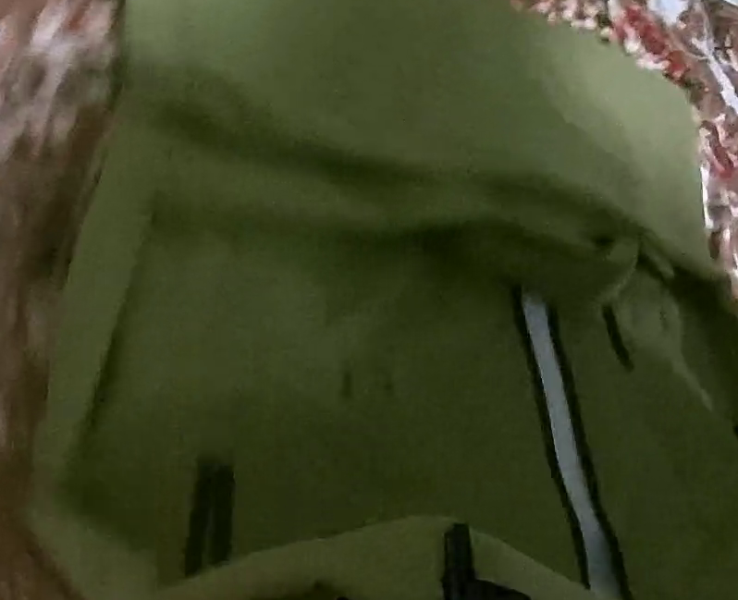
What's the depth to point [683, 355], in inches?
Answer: Around 18.3 in.
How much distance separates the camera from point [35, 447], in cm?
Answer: Around 22.9 cm.
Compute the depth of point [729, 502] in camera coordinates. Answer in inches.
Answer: Around 15.2 in.
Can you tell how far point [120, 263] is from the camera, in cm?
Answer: Around 27.5 cm.
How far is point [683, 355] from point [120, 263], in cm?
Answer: Around 46.2 cm.
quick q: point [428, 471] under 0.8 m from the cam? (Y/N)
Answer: Y.
